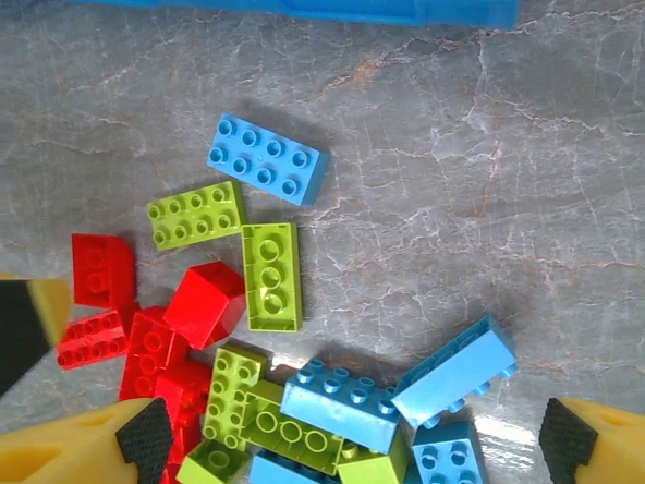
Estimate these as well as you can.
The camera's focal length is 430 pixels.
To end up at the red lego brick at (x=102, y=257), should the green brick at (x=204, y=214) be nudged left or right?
Left.

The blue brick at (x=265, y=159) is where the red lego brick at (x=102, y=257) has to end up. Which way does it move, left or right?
Right.

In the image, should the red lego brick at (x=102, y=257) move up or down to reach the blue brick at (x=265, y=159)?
Up.

